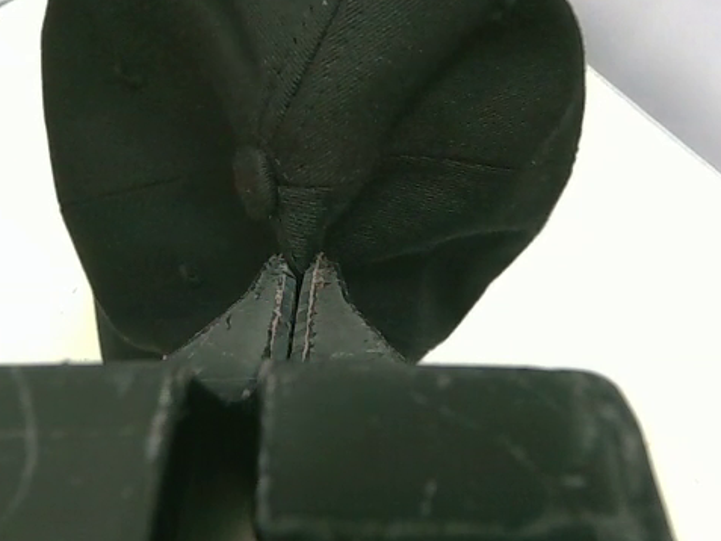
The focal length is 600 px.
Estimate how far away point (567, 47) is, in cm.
15.7
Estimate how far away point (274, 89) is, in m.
0.130
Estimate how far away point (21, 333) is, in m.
0.372
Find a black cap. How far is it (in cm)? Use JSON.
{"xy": [312, 43], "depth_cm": 12.9}
